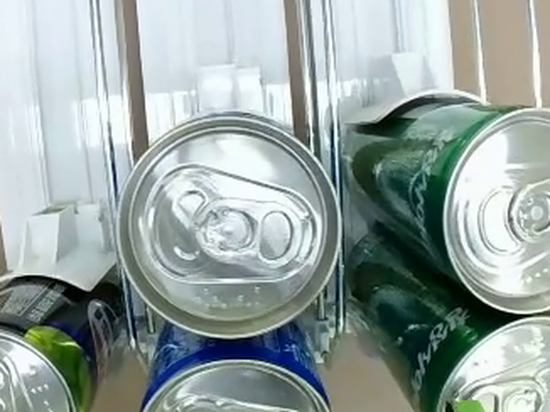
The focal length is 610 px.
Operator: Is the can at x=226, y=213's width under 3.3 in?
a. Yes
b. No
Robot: a
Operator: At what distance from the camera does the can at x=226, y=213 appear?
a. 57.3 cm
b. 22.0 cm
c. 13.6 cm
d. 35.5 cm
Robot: c
